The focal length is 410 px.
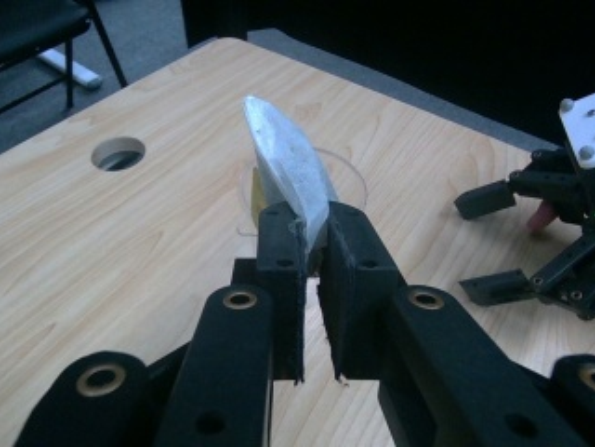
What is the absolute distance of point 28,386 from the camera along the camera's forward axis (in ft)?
0.75

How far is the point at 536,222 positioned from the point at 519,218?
0.03 m

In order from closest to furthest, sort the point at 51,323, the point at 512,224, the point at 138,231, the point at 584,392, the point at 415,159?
the point at 584,392, the point at 51,323, the point at 138,231, the point at 512,224, the point at 415,159

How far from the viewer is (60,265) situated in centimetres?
28.5

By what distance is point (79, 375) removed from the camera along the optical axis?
5.6 centimetres

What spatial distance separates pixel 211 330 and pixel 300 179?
0.192ft

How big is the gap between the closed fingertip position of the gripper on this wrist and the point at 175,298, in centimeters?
18.9

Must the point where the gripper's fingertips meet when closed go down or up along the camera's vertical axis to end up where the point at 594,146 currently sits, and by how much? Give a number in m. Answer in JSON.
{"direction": "up", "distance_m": 0.047}

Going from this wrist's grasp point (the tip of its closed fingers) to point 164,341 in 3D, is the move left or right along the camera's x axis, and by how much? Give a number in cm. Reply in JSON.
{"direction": "left", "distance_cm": 8.8}

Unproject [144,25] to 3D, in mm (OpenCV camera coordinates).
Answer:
(-689, -888, 1759)

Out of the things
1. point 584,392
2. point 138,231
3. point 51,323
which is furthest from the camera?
point 138,231

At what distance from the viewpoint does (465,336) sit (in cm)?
6.5

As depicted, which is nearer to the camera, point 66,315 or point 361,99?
point 66,315

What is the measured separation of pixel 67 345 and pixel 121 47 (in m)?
1.70

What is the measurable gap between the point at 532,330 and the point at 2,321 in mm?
355

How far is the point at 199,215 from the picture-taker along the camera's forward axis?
326 mm

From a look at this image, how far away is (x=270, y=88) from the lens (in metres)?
0.46

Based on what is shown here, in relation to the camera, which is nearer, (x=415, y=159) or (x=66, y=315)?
(x=66, y=315)

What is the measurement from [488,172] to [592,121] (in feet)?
0.52

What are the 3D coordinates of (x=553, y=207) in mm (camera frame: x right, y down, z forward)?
(190, -12, 312)

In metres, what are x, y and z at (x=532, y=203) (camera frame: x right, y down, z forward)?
(0.203, -0.017, 0.361)

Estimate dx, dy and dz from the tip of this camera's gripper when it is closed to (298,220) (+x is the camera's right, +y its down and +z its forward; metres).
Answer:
(-0.002, -0.008, -0.013)

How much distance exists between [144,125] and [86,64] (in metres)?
1.44

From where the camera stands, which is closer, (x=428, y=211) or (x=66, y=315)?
(x=66, y=315)

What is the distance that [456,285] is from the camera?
30.1cm

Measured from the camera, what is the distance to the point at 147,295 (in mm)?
275

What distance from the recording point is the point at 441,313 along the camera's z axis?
70mm
